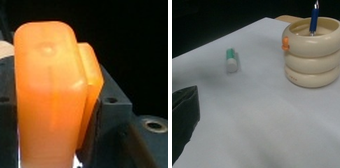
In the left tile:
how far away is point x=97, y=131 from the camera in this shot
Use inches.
Approximately 3.3 in.

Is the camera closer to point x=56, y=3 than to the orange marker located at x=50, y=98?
nope

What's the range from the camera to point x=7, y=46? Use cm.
It's roughly 63.3 cm from the lens.

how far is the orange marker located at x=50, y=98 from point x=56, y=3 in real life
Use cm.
130.6 cm or so.

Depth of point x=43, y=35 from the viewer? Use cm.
About 8.7 cm.

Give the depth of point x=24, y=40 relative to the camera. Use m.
Somewhere near 0.084 m.

